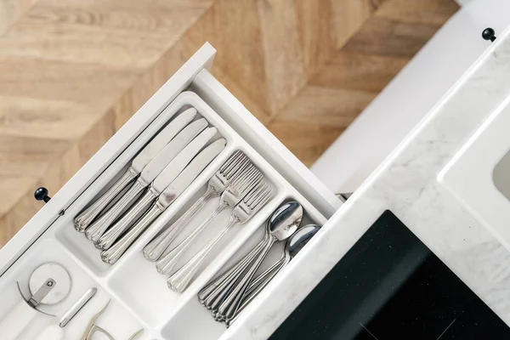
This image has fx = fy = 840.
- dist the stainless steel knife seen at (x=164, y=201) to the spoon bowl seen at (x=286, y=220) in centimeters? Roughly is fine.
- About 16 centimetres apart.
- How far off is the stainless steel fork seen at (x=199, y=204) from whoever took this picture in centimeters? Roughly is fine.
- Maybe 114 centimetres.
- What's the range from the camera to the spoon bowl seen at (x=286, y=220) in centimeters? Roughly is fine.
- Roughly 112 centimetres from the viewpoint.
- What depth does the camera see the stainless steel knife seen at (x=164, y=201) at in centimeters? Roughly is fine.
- It's roughly 112 centimetres from the lens.
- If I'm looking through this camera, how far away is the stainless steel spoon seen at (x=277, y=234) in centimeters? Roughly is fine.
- I'd estimate 113 centimetres.
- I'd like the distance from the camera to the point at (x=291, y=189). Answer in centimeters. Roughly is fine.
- The camera is 113 centimetres from the point at (x=291, y=189).
